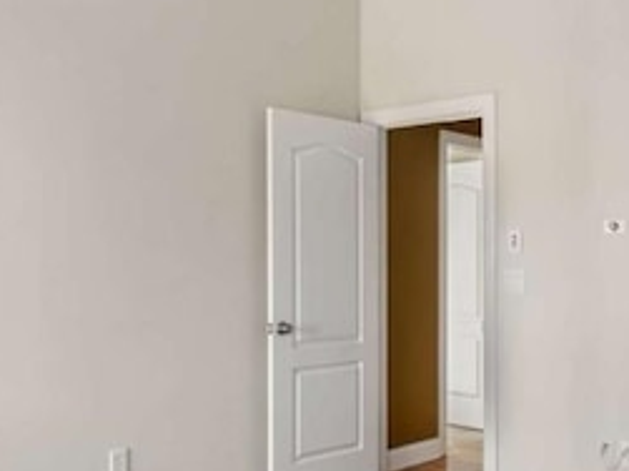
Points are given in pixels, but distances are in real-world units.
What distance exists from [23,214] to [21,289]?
12.2 inches

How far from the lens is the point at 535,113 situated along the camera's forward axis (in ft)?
13.6

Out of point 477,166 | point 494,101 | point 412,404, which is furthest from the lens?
point 477,166

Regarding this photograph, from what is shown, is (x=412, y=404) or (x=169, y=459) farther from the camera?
(x=412, y=404)

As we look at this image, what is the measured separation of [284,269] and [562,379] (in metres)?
1.55

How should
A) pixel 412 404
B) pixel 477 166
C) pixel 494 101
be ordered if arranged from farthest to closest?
pixel 477 166
pixel 412 404
pixel 494 101

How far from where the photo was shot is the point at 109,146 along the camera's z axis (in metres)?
3.93

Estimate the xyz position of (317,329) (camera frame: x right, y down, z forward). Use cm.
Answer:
(3, 51, 456)

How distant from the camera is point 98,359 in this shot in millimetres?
3879

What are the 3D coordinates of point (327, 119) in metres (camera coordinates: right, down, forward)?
(0.09, -0.64, 4.63)

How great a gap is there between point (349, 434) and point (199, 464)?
2.96 feet

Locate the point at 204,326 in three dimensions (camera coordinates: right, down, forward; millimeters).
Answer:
(-524, 456, 4239)

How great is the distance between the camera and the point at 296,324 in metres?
4.48

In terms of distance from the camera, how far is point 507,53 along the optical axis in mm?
4287

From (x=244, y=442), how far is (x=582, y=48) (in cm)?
263

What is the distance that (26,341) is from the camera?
12.0 feet

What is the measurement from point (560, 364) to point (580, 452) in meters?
0.44

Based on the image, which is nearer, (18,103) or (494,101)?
(18,103)

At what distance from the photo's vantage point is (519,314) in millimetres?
4211

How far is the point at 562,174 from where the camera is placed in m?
4.03

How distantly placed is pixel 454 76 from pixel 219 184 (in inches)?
55.3

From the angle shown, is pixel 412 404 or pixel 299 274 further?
pixel 412 404

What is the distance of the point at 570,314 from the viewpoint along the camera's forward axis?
157 inches
